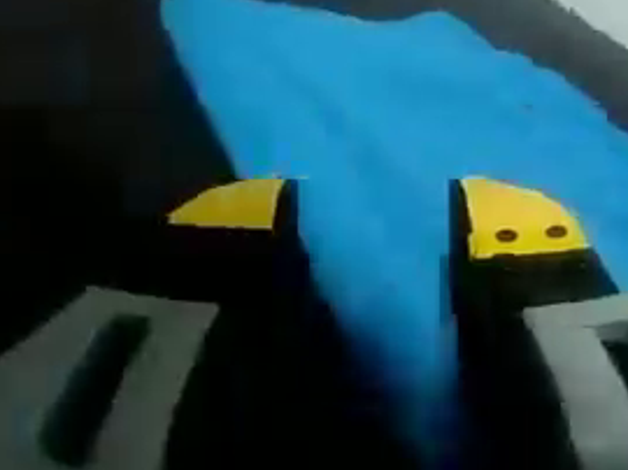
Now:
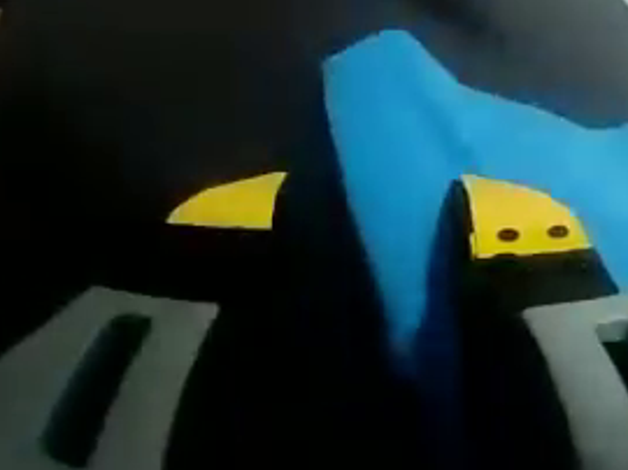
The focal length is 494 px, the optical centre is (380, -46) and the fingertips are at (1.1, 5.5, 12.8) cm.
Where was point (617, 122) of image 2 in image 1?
[407, 14]
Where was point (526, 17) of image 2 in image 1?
out of view
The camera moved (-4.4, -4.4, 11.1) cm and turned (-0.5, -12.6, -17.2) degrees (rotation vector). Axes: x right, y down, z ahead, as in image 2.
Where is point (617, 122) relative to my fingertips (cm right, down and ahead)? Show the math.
Match in image 1: (407, 14)
Lens distortion: too large to triangulate
Depth ≈ 29.4 cm
Right of the camera ≈ 16.1 cm
Down from the camera ≈ 11.4 cm
Offset = (right, down, depth) - fingertips = (16.1, 11.4, 29.4) - (1.1, 5.5, 12.8) = (15.0, 5.9, 16.6) cm
Is that point where the fingertips would close? no
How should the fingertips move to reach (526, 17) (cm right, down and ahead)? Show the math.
Match in image 1: out of view, so can't triangulate
Depth ≈ 35.4 cm
Right of the camera ≈ 10.9 cm
Down from the camera ≈ 4.7 cm
Offset = (right, down, depth) - fingertips = (10.9, 4.7, 35.4) - (1.1, 5.5, 12.8) = (9.8, -0.8, 22.6) cm
Is that point where the fingertips would close? no
